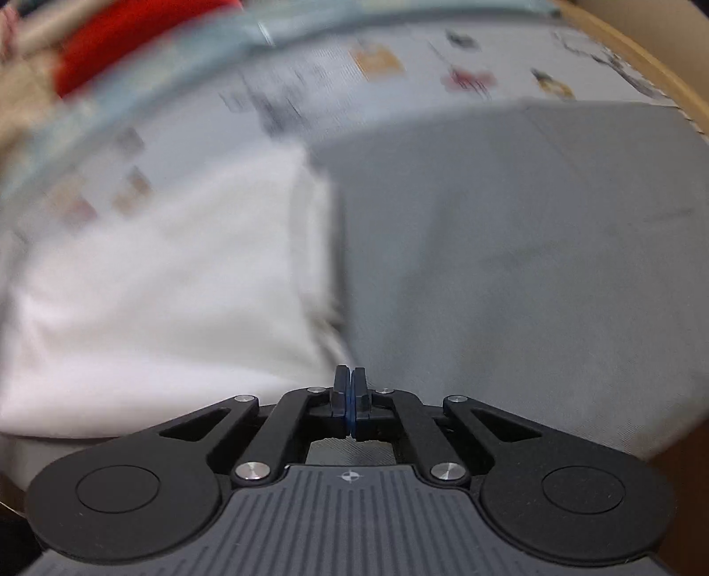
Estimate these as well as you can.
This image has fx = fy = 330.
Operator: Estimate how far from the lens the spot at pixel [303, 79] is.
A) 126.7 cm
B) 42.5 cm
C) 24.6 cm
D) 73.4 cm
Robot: B
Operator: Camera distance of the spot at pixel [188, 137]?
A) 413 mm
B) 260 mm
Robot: A
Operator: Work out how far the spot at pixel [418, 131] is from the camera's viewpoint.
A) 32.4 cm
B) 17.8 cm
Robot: A
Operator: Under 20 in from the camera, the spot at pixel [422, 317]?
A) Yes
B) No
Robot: A
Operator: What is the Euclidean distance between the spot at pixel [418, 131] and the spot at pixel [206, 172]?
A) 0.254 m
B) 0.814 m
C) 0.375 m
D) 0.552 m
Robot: A
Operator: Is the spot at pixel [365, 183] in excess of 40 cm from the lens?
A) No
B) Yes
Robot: A
